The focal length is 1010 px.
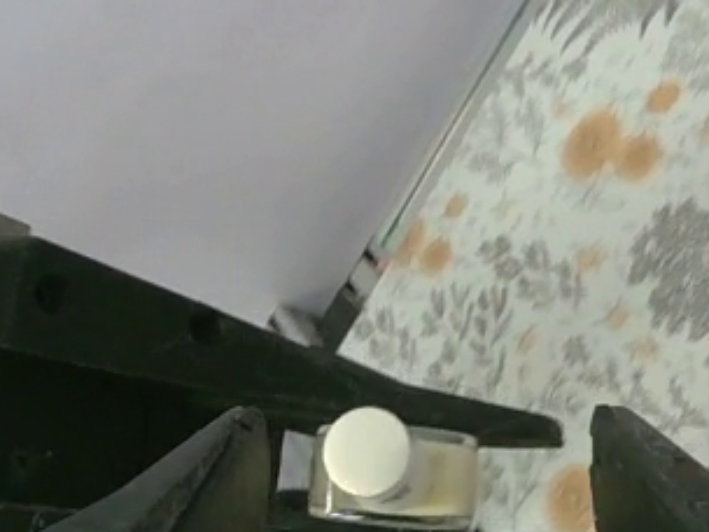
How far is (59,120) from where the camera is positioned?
70.8cm

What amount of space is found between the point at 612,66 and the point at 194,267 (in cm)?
35.7

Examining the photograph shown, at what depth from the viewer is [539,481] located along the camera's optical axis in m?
0.570

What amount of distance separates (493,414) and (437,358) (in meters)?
0.457

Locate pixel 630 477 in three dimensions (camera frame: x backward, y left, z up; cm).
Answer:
(-11.5, -3.2, -2.5)

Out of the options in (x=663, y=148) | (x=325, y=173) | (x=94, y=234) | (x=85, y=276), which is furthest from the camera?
(x=325, y=173)

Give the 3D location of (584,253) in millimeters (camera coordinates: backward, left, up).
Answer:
(-599, -138, 8)

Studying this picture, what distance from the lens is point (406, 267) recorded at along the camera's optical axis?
0.731 metres

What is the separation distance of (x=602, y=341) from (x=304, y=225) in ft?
1.062

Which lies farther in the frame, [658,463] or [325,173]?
[325,173]

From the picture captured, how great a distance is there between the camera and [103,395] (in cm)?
21.2

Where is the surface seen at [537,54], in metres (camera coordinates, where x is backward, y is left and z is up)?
(-0.693, -0.127, 0.145)

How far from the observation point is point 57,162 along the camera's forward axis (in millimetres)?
720

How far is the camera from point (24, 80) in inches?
27.04

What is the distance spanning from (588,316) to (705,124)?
4.99 inches

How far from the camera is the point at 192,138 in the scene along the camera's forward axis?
752 millimetres

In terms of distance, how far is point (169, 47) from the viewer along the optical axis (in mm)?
715

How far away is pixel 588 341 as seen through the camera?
0.574m

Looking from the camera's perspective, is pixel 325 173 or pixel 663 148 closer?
pixel 663 148

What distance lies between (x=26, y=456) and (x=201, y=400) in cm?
3.7

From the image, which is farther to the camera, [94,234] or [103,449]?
[94,234]

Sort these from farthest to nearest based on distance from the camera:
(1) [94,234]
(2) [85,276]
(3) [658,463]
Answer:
(1) [94,234]
(2) [85,276]
(3) [658,463]

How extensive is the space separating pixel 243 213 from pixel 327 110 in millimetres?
103
